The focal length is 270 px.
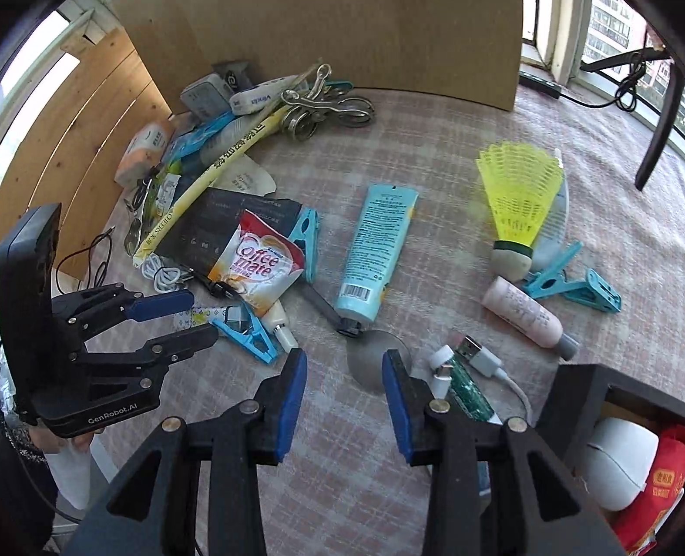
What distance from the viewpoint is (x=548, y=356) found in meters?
0.125

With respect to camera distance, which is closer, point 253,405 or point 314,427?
point 253,405

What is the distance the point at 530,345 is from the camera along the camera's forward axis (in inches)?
5.17

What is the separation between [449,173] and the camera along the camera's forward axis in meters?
0.180

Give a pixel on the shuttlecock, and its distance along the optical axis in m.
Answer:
[517,201], 0.129 m

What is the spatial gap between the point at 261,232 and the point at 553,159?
19.8cm

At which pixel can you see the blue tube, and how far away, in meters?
[374,253], 0.162 meters

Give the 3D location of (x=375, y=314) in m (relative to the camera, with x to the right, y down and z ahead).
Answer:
(0.019, 0.021, 0.153)

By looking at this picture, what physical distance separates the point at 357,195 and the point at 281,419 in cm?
16.5

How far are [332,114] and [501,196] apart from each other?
0.526ft

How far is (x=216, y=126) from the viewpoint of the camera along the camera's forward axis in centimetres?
23.3

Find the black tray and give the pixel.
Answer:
[574,388]

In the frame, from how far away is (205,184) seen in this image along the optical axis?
7.86 inches

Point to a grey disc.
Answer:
(371, 358)

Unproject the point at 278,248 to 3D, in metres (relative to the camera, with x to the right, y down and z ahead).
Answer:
(-0.043, -0.020, 0.178)

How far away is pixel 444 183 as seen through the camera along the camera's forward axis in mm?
179

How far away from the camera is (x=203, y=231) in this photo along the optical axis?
199 millimetres

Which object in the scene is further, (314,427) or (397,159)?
(397,159)

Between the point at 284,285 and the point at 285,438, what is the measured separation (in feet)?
0.385

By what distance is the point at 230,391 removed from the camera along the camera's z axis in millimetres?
179

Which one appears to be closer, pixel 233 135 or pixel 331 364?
pixel 331 364
